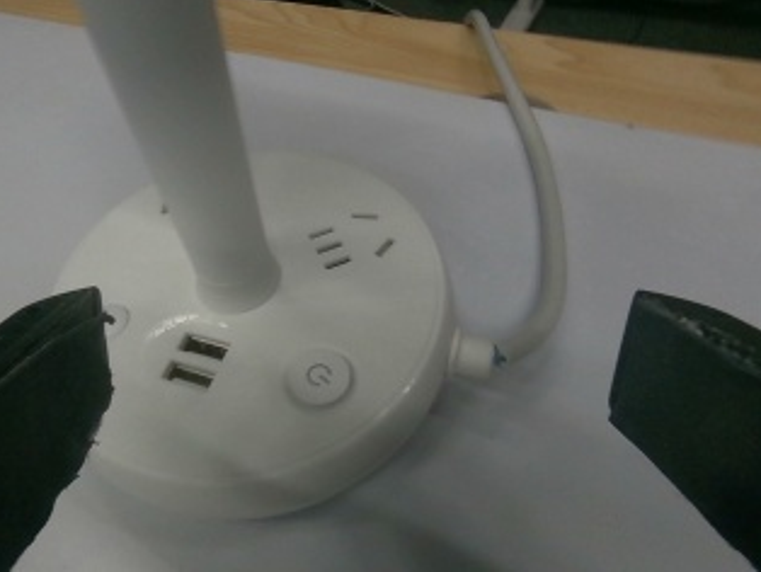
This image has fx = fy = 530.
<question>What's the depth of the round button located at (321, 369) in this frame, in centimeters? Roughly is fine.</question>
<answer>13</answer>
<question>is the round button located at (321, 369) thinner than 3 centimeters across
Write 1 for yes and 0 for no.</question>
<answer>1</answer>
